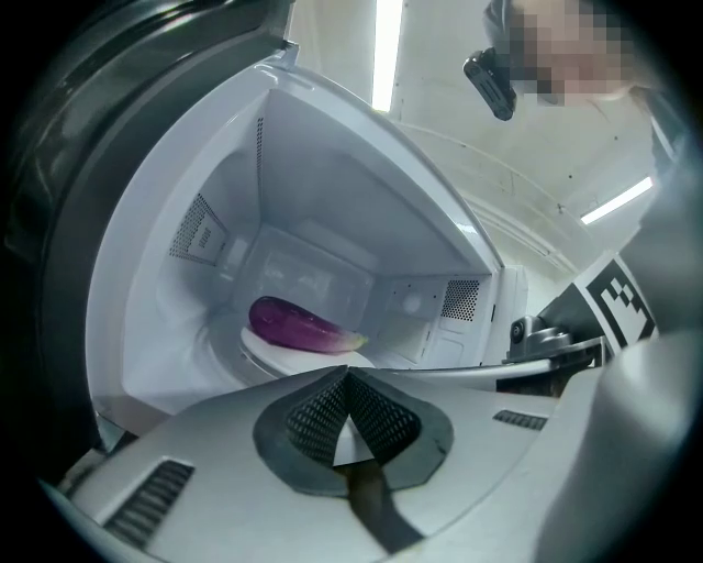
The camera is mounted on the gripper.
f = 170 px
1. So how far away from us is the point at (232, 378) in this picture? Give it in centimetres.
about 9.5 centimetres
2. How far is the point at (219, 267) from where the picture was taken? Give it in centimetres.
about 20.6 centimetres
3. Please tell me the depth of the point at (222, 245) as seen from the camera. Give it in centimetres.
about 19.6 centimetres
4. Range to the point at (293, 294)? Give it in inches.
about 12.3 inches
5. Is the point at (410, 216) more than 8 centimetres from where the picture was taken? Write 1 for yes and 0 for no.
1
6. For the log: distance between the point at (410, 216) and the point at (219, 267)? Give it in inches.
about 10.3 inches
